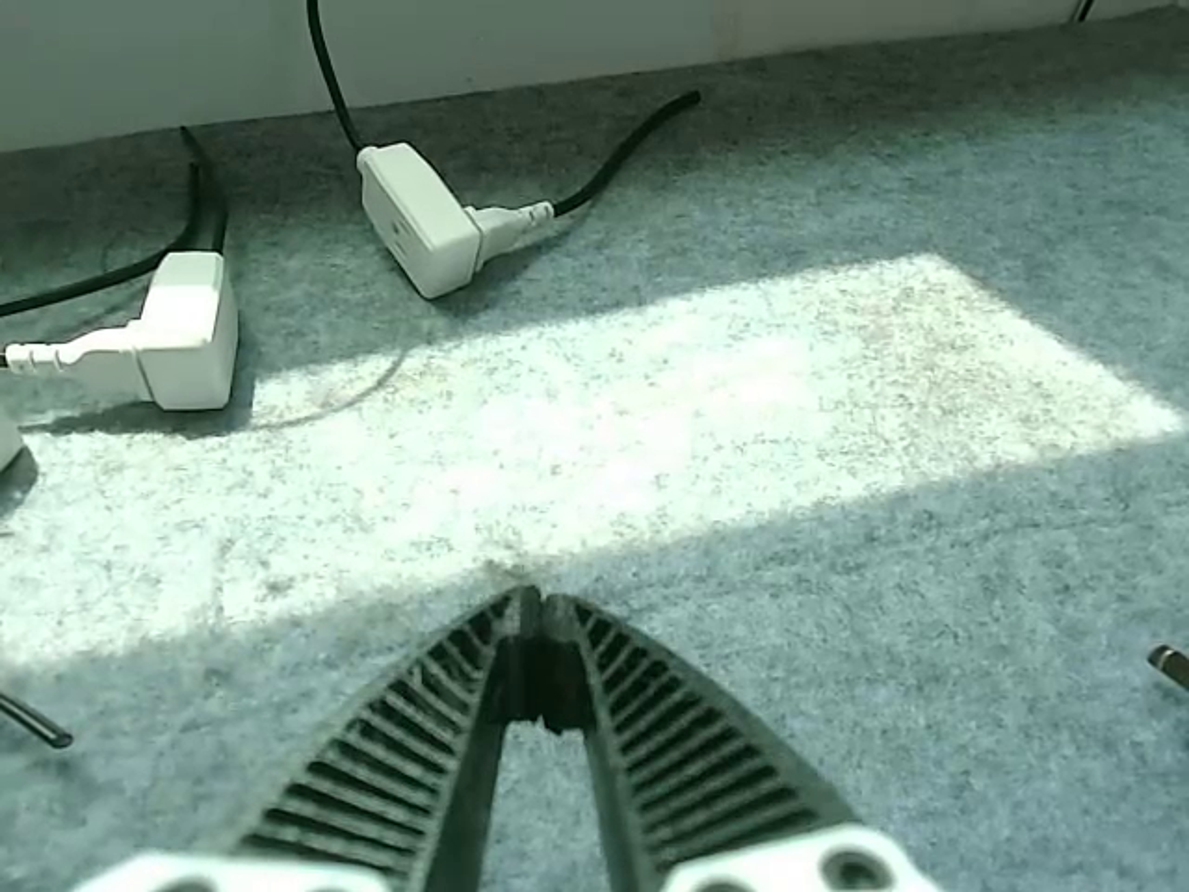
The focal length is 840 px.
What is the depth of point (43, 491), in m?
0.24
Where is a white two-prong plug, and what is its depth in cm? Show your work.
Location: (439, 240)
Edges: (405, 144), (491, 256)
Size in pixels = sqrt((491 - 405)^2 + (256 - 144)^2) = 141 px
True size ≈ 4.9 cm
Distance = focal length * true size / size in pixels = 840 * 4.9 / 141 = 29.2 cm
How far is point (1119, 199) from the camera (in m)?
0.35
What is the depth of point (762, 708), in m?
0.20
